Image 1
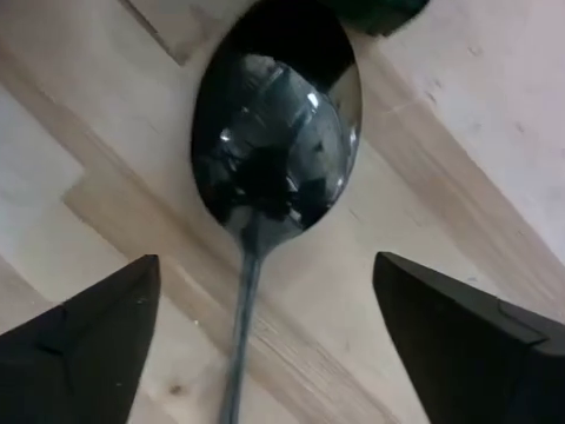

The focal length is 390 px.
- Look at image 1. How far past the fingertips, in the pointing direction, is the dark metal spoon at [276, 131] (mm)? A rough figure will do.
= 6
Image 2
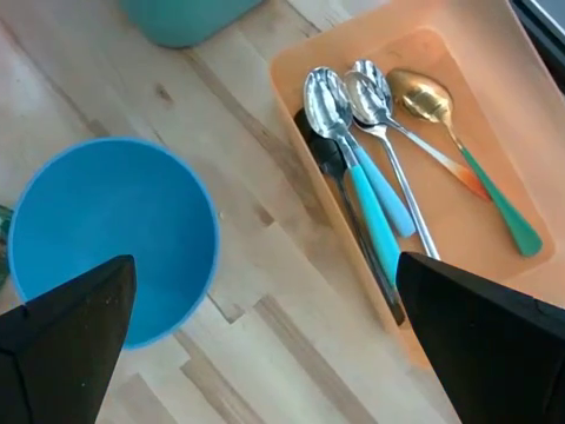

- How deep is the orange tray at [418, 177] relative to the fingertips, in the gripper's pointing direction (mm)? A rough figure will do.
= 231
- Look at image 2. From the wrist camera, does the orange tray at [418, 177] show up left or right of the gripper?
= right
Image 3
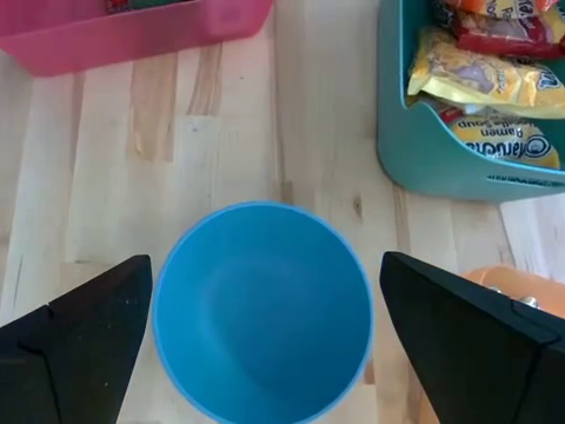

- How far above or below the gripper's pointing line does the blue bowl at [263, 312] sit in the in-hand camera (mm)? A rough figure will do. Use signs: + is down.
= 135
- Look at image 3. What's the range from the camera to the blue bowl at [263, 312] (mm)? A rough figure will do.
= 317
